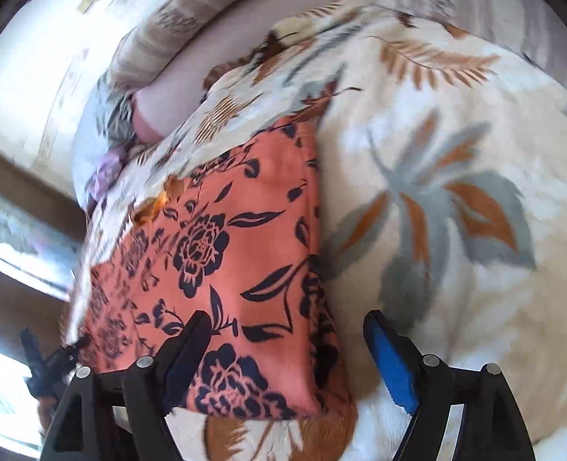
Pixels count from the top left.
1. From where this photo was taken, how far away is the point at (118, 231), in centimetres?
48.0
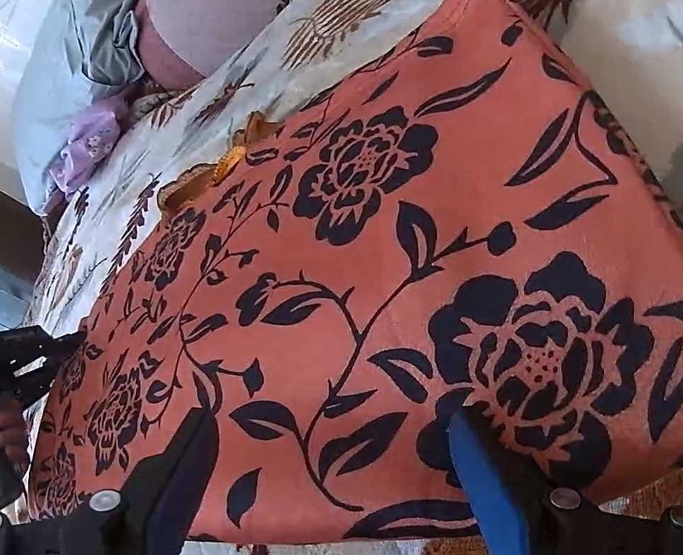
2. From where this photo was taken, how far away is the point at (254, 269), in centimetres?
20.4
